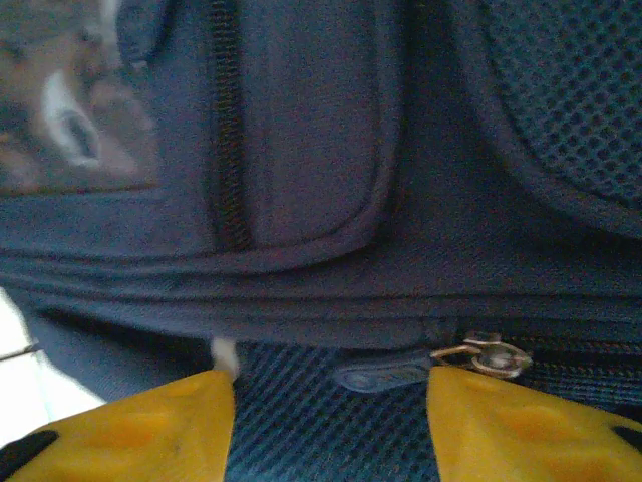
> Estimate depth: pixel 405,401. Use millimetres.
106 mm
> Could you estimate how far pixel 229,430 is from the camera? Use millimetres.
90 mm
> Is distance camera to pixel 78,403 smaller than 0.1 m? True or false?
false
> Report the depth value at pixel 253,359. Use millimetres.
118 mm
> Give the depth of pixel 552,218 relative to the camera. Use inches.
3.5 in
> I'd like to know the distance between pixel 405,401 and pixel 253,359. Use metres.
0.045 m
